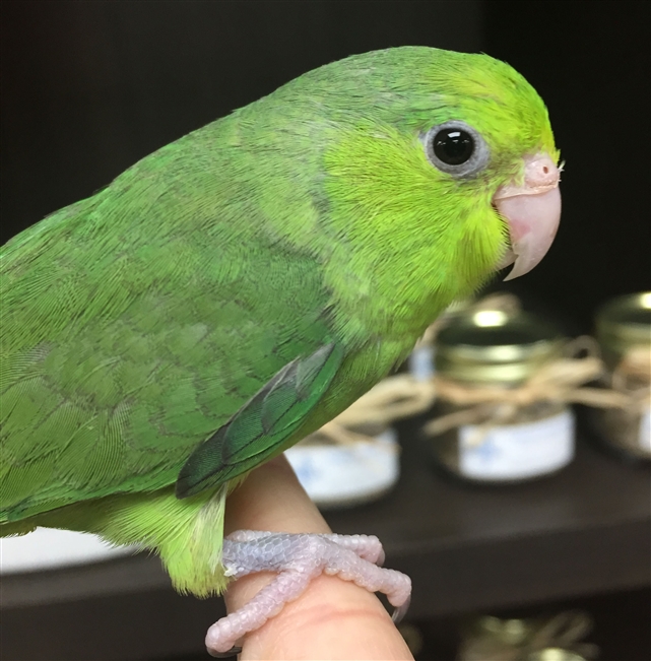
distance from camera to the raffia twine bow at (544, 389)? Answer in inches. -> Looks like 16.2 in.
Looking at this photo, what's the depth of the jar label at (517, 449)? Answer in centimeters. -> The jar label at (517, 449) sits about 40.7 cm away.
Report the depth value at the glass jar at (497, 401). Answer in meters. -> Its depth is about 0.407 m.
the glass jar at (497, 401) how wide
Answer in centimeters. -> 5.1 cm, roughly.
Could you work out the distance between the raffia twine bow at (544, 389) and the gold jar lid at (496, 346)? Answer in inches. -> Somewhere around 1.0 in.
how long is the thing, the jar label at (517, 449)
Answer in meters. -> I'd put the jar label at (517, 449) at 0.046 m.
